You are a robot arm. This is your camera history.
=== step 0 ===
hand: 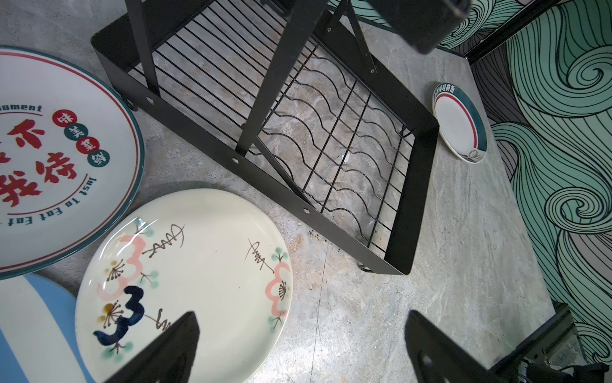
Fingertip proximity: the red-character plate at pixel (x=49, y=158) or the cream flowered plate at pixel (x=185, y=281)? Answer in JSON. {"estimate": "cream flowered plate"}
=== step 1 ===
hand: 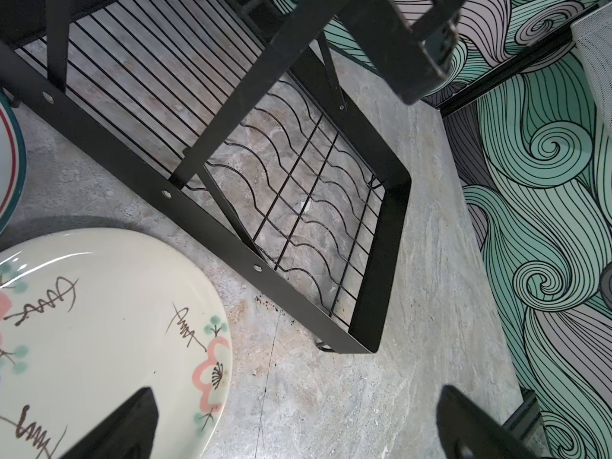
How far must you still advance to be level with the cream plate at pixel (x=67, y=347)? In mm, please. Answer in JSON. {"estimate_mm": 95}
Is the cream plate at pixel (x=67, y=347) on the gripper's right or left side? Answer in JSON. {"estimate": "left"}
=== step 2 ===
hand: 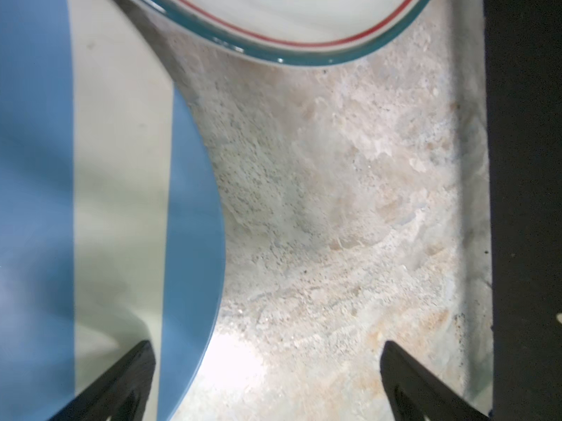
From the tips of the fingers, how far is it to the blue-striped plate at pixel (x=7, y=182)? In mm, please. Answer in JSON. {"estimate_mm": 100}
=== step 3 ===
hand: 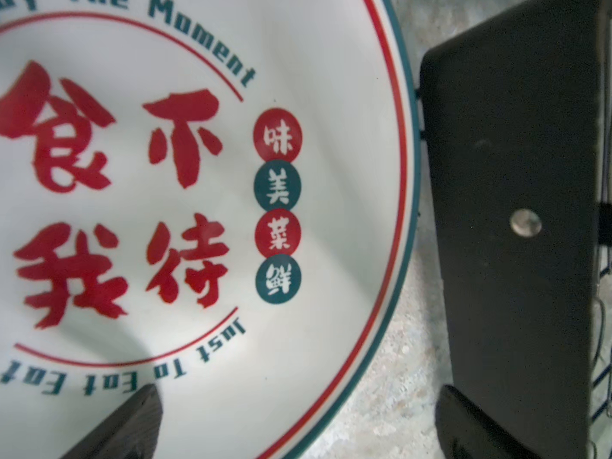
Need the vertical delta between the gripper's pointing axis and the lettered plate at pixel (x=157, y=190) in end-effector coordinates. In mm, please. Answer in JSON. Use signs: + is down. {"down_mm": -58}
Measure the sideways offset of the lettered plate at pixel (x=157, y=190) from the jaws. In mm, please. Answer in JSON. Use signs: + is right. {"right_mm": -42}
